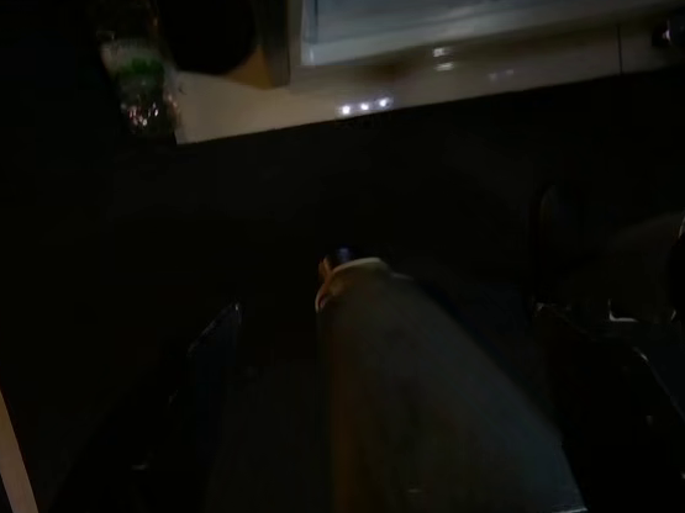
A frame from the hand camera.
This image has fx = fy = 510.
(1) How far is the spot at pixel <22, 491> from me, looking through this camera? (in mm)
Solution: 613
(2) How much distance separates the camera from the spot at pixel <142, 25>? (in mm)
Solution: 532
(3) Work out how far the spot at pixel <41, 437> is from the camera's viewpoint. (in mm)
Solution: 624
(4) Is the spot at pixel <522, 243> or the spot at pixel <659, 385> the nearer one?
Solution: spot at pixel <659, 385>
